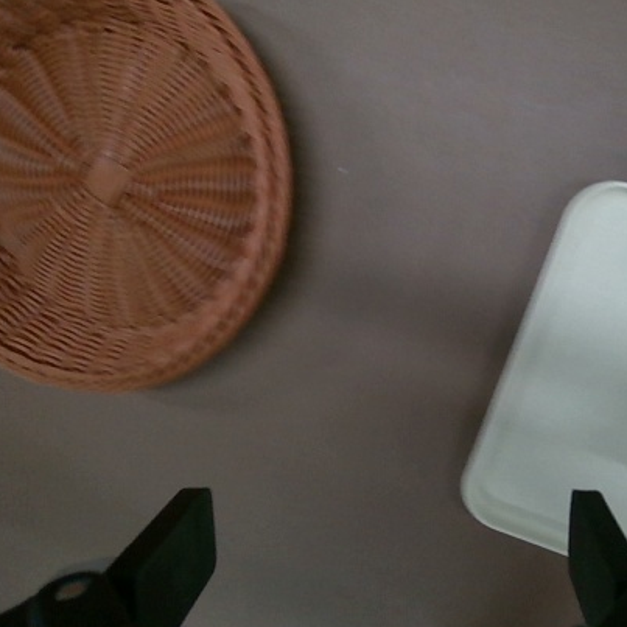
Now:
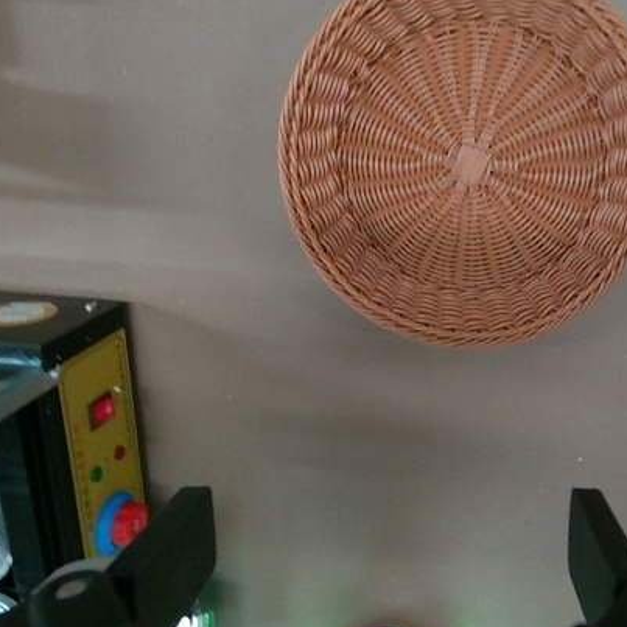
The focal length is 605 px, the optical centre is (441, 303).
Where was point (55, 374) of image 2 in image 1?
out of view
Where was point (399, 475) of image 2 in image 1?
[8, 525]
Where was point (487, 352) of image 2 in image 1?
[119, 401]
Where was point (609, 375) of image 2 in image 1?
[248, 458]
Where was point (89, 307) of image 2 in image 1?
out of view
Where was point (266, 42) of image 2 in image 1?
out of view
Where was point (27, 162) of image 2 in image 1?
out of view
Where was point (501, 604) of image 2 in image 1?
out of view
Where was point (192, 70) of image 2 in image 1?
out of view
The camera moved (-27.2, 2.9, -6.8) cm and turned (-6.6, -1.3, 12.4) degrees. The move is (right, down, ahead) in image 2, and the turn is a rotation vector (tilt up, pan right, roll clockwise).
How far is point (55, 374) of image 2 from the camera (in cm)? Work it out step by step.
Match in image 1: out of view, so can't triangulate
Depth by eye ≈ 46.5 cm
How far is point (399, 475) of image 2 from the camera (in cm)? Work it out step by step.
Match in image 1: (8, 525)
Lens distortion: small
With the camera's turn undone = (8, 525) rotated by (6.6, 1.3, -12.4) degrees = (93, 527)
Disparity in x = 93 − 399 = -306 px
Pixels from centre = 93 − 441 = -348 px
Depth = (focal length × move right − pixels from centre × move ahead) / disparity = (605 × (-27.2) − (-348) × (-6.8)) / (-306) = (-16456 − 2366.4) / (-306) = -18822.4 / (-306) = 61.5 cm
